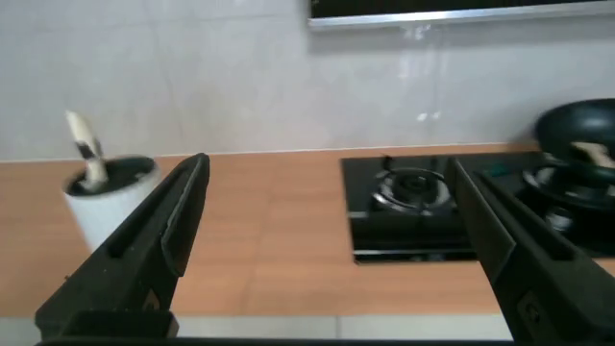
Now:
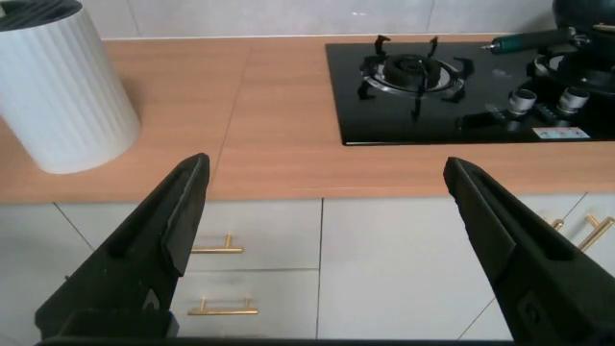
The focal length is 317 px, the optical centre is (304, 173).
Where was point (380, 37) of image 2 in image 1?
[386, 157]
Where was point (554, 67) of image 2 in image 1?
[542, 180]
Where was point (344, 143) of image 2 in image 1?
[356, 260]
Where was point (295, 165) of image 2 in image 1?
[314, 284]
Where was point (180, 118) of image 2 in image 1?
[218, 235]
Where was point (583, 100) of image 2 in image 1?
[568, 220]
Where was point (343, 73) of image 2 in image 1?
[356, 189]
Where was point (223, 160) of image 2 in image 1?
[253, 279]
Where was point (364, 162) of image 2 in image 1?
[374, 281]
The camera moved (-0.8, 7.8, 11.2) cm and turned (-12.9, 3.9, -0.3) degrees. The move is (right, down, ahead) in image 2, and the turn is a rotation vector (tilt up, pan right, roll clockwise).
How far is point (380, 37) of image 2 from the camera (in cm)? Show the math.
In image 1: (386, 157)
Lens distortion: small
With the camera's turn undone = (386, 157) rotated by (12.9, -3.9, 0.3) degrees = (366, 85)
Parallax in y = 85 - 37 = 48 px
Pixels from centre = 85 - 173 = -88 px
Depth = (focal length · move down - pixels from centre · move ahead) / parallax = (317 · 7.8 - (-88) · 11.2) / 48 = (2472.6 - (-985.6)) / 48 = 3458.2 / 48 = 72.0 cm
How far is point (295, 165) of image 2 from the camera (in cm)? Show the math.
In image 1: (314, 284)
Lens distortion: small
With the camera's turn undone = (314, 284) rotated by (12.9, -3.9, 0.3) degrees = (292, 209)
Parallax in y = 209 - 165 = 44 px
Pixels from centre = 209 - 173 = 36 px
Depth = (focal length · move down - pixels from centre · move ahead) / parallax = (317 · 7.8 - 36 · 11.2) / 44 = (2472.6 - 403.2) / 44 = 2069.4 / 44 = 47.0 cm
